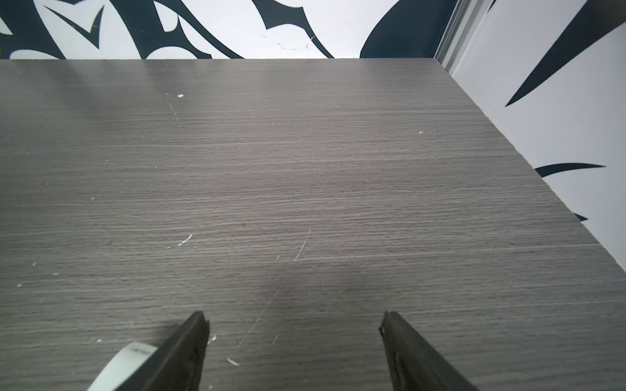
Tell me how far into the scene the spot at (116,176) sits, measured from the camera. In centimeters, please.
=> Approx. 21.2cm
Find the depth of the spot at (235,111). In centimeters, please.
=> Approx. 28.0cm
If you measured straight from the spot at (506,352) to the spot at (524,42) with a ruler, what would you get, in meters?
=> Approx. 0.393m
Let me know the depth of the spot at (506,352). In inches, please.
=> Approx. 5.2in
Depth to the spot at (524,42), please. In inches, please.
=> Approx. 12.2in
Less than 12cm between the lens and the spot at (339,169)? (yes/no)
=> No
